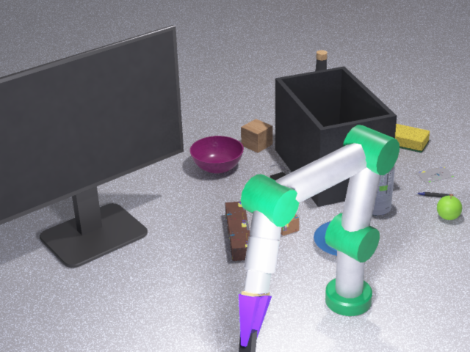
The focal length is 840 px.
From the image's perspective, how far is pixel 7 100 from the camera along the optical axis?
1.707 meters

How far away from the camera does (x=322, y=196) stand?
207.5cm

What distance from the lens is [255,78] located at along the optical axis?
271.3cm

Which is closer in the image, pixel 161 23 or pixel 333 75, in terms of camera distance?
pixel 333 75

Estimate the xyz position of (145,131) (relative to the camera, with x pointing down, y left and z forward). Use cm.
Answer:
(-10.4, 20.9, 196.6)

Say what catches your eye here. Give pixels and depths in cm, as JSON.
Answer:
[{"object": "card", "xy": [435, 174], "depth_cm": 219.9}, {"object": "cube", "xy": [256, 136], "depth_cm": 228.6}]

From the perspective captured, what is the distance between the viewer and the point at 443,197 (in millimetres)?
2019

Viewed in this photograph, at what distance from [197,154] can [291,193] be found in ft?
2.485

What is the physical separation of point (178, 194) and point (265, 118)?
0.462 meters

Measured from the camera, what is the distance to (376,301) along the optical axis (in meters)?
1.785

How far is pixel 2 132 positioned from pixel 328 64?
1.348 meters

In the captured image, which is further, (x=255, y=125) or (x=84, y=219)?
(x=255, y=125)

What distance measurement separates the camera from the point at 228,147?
228.5 cm

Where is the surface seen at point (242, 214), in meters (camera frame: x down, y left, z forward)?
(0.092, -0.018, 2.004)

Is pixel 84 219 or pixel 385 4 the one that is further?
pixel 385 4

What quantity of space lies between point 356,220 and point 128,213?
653mm

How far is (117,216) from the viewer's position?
80.92 inches

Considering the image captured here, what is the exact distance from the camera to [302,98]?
225.7 cm
